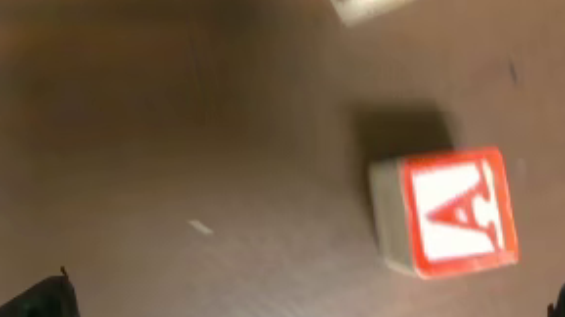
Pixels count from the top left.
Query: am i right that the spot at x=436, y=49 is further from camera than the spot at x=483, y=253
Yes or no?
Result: yes
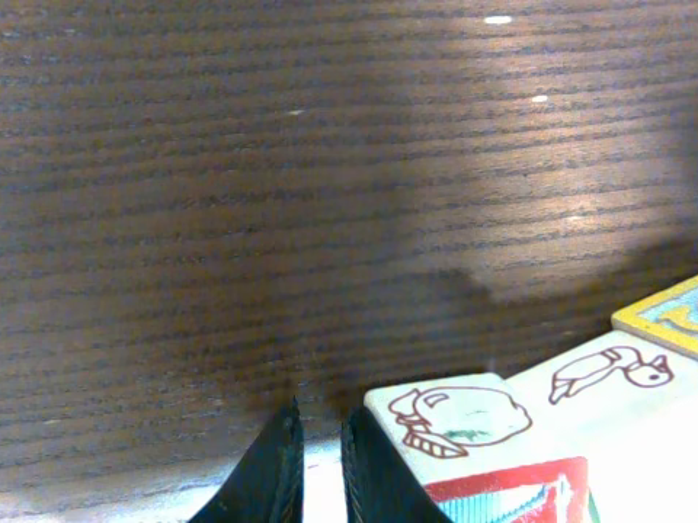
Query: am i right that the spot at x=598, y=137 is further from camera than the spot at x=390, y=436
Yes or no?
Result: yes
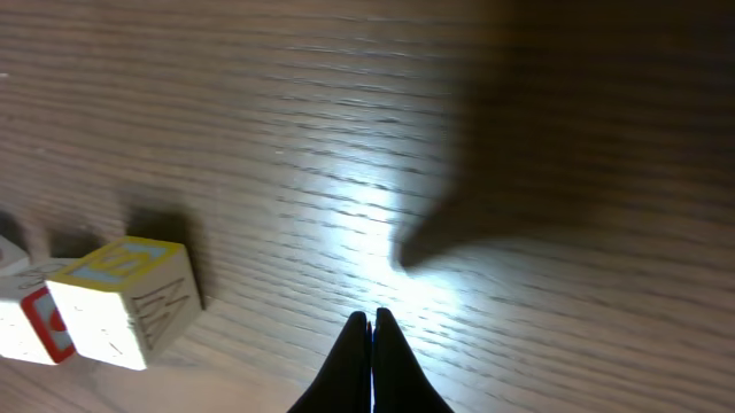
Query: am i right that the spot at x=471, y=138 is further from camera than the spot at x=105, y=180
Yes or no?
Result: no
